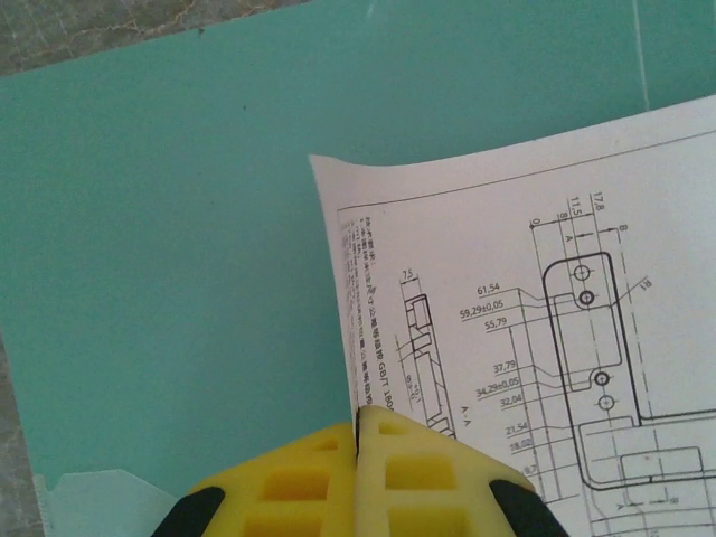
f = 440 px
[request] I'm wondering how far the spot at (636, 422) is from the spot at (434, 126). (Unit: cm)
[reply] 10.9 cm
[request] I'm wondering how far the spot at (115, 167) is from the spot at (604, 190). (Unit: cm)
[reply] 16.1 cm
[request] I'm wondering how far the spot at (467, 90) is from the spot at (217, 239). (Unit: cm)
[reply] 9.6 cm
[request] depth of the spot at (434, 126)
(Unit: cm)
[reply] 13.9 cm
